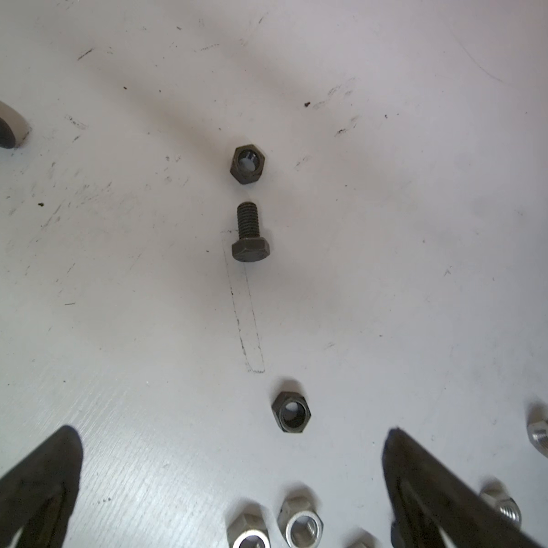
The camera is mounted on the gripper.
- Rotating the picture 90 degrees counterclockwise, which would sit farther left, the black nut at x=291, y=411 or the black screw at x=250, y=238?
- the black screw
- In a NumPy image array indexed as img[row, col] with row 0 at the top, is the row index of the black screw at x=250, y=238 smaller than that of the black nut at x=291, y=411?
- yes
